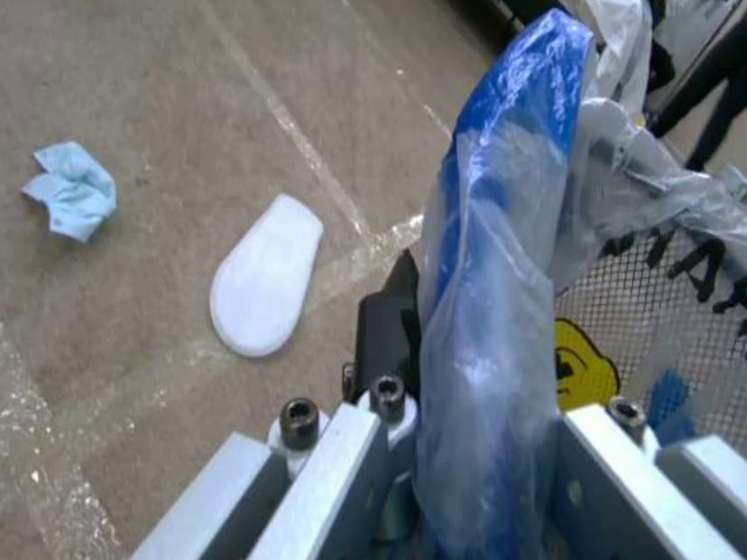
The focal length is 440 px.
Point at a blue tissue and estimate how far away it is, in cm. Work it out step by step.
Location: (70, 189)
Opposite edges: (35, 159), (102, 222)
Apparent span = sqrt((102 - 35)^2 + (222 - 159)^2) = 92 px
Physical span: about 10.9 cm
Distance = focal length * physical span / apparent span = 440 * 10.9 / 92 = 52.1 cm
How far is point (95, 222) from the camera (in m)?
0.48
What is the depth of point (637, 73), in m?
2.77
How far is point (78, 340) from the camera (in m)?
0.43
